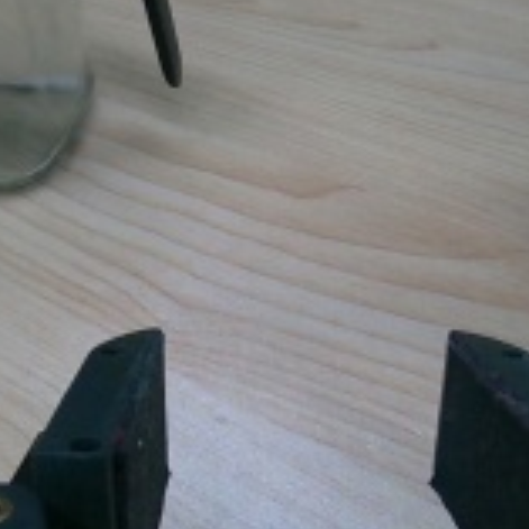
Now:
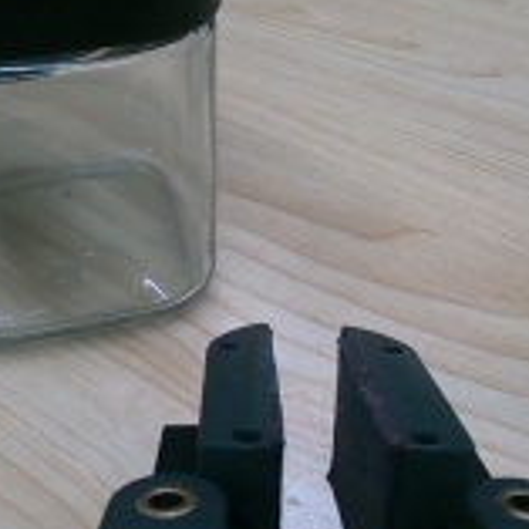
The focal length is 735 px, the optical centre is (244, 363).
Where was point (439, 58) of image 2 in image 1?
[378, 35]
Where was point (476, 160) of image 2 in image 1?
[407, 123]
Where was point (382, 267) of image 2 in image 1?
[313, 221]
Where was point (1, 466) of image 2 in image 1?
out of view
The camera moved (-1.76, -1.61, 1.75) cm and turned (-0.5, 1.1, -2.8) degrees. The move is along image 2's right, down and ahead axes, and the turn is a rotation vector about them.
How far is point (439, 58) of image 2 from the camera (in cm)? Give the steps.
In image 1: (378, 35)
Lens distortion: small
Corrected for the turn = (378, 35) rotated by (0.5, -1.1, 2.8) degrees = (380, 35)
Disparity in x = 380 - 439 = -59 px
Pixels from centre = 380 - 244 = 136 px
Depth = (focal length * move right - pixels from centre * move ahead) / disparity = (735 * (-1.76) - 136 * 1.75) / (-59) = (-1293.6 - 238) / (-59) = -1531.6 / (-59) = 26.0 cm
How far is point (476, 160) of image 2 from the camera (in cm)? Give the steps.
In image 1: (407, 123)
Lens distortion: small
Corrected for the turn = (407, 123) rotated by (0.5, -1.1, 2.8) degrees = (404, 125)
Disparity in x = 404 - 476 = -72 px
Pixels from centre = 404 - 244 = 160 px
Depth = (focal length * move right - pixels from centre * move ahead) / disparity = (735 * (-1.76) - 160 * 1.75) / (-72) = (-1293.6 - 280) / (-72) = -1573.6 / (-72) = 21.9 cm
